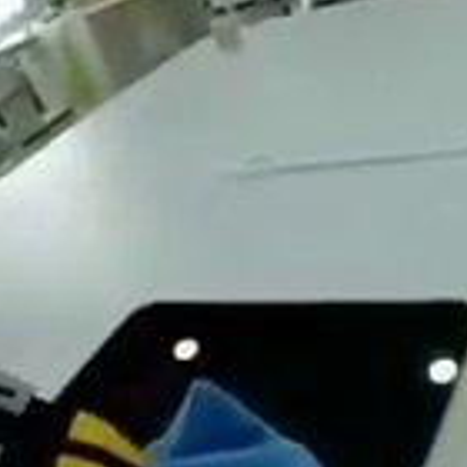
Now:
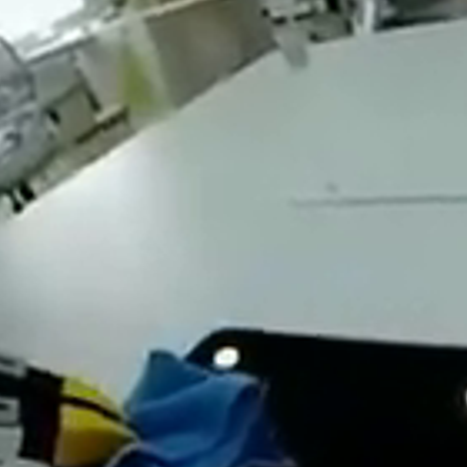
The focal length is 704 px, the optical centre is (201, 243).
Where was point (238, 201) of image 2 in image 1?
[170, 181]
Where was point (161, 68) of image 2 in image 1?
[104, 65]
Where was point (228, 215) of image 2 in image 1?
[160, 195]
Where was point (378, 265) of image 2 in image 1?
[306, 230]
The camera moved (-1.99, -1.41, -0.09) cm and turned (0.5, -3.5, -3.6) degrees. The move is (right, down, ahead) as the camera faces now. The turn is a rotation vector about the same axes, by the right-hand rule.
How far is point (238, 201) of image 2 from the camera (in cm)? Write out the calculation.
Same point in image 1: (170, 181)
Lens distortion: small
Corrected for the turn = (170, 181) rotated by (-0.5, 3.5, 3.6) degrees = (217, 187)
Disparity in x = 217 - 238 = -21 px
Pixels from centre = 217 - 201 = 16 px
Depth = (focal length * move right - pixels from centre * move ahead) / disparity = (704 * (-1.99) - 16 * (-0.09)) / (-21) = (-1400.96 - (-1.44)) / (-21) = -1399.52 / (-21) = 66.6 cm
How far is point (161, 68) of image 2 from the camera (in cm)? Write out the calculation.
Same point in image 1: (104, 65)
Lens distortion: too large to triangulate
Estimated depth: about 407.7 cm
